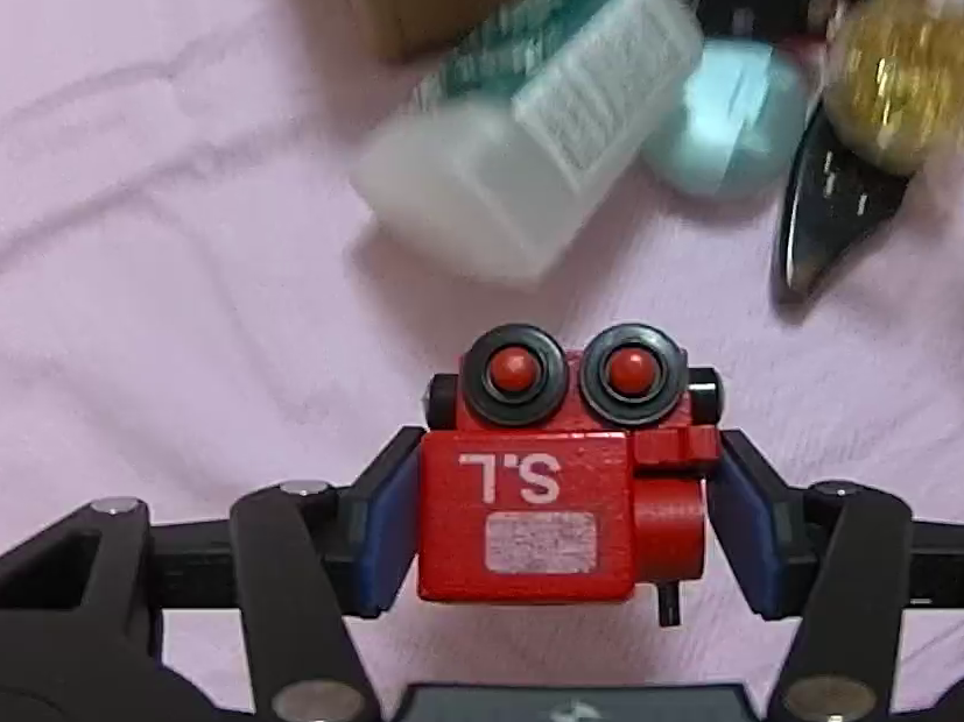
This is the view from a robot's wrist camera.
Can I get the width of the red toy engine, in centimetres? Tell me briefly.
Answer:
For the red toy engine, the width is 5 centimetres.
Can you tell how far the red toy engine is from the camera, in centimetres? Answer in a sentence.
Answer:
The camera depth at the red toy engine is 13 centimetres.
